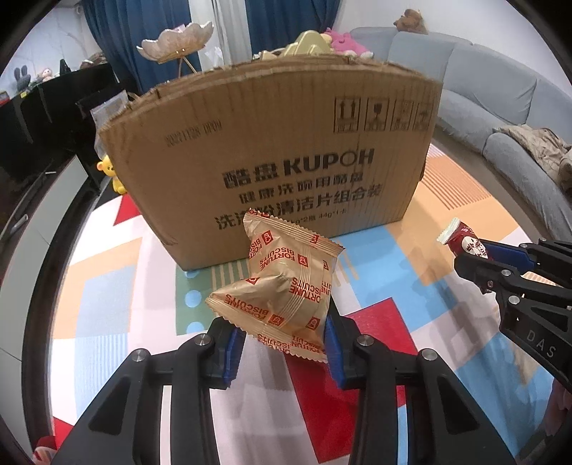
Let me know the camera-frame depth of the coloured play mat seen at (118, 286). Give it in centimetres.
19.6 cm
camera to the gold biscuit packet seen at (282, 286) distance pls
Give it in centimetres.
9.2 cm
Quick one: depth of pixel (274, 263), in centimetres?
9.9 cm
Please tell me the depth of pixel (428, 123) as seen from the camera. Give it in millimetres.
123 mm
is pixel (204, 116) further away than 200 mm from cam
no
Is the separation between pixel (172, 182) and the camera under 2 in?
no
